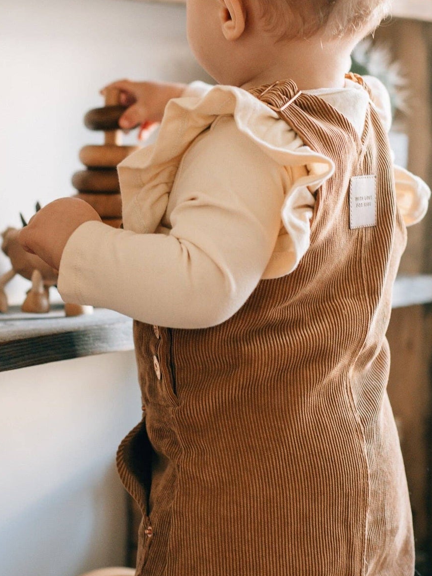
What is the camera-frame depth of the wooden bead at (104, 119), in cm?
126.2
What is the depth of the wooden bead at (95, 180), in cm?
124.5
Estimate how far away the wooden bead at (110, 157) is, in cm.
123.9
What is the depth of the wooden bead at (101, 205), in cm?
123.9
